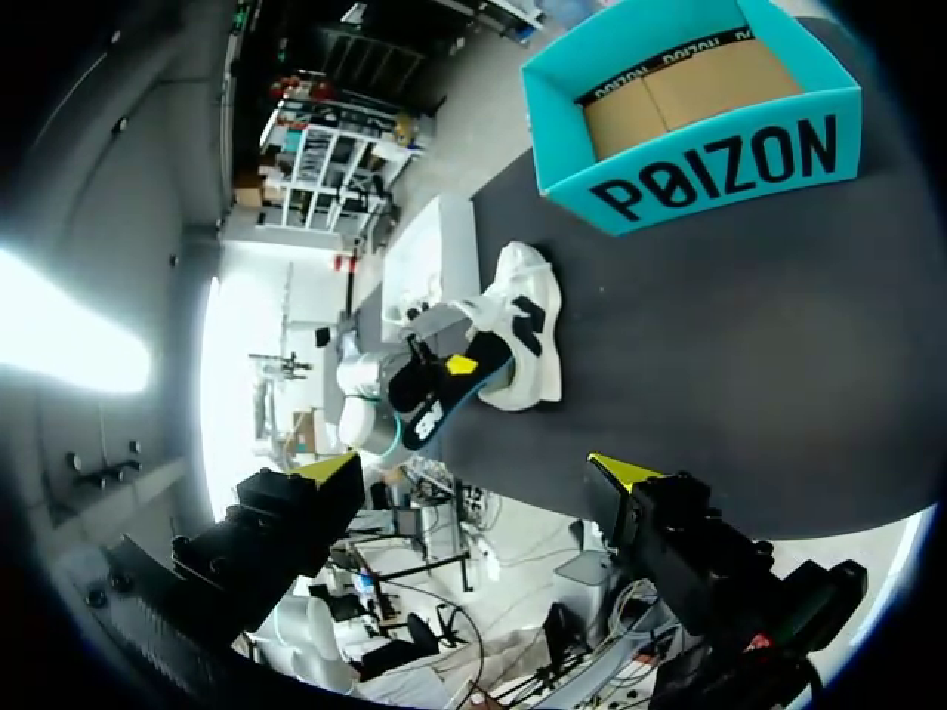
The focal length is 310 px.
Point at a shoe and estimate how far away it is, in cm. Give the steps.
Pixel: (521, 303)
Edge pixels: (497, 264), (536, 403)
Apparent size = √((536 − 497)² + (403 − 264)²) = 144 px
Physical size ≈ 24.3 cm
Depth = focal length × physical size ÷ apparent size = 310 × 24.3 ÷ 144 = 52.3 cm
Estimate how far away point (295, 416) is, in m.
3.711
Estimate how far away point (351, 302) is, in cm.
471.9
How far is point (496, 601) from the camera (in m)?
1.649
